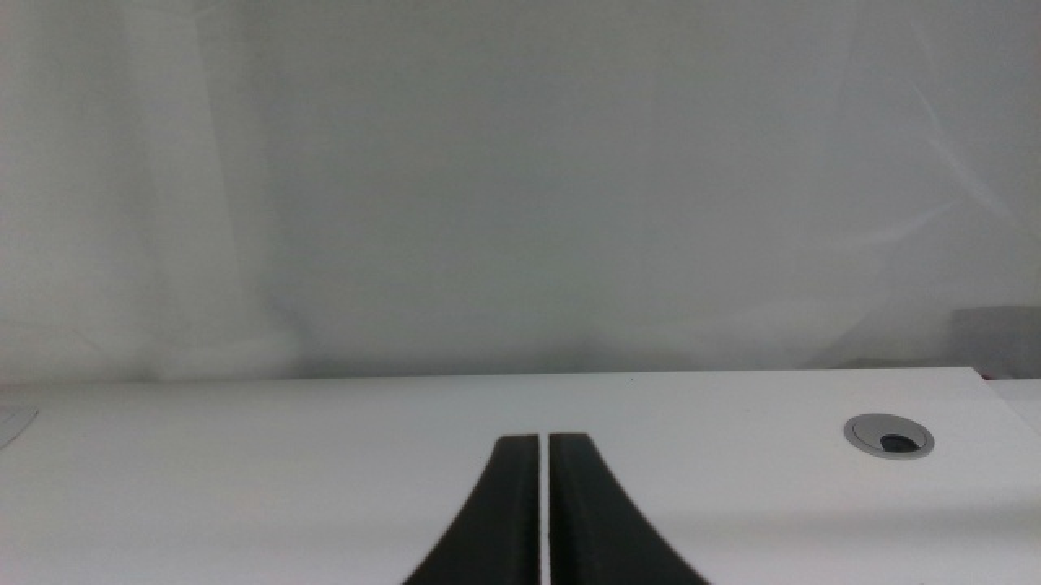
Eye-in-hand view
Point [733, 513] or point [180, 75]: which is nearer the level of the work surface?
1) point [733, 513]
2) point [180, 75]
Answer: 1
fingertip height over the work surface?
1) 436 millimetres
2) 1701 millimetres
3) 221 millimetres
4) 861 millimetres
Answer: 3
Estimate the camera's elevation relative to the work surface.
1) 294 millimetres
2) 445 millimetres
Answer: 1
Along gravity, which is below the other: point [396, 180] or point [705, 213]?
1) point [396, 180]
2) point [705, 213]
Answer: 2
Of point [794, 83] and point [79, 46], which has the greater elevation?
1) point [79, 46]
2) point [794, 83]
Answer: 1
